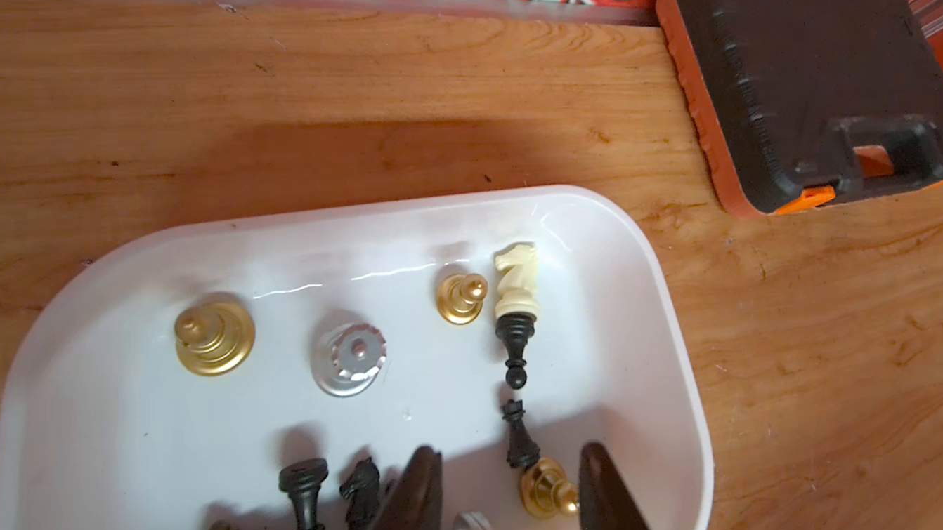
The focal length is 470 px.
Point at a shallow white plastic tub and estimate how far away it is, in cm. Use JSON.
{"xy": [137, 451], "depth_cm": 18.9}
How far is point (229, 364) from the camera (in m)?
0.202
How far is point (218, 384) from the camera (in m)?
0.205
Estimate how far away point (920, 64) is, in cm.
41.8
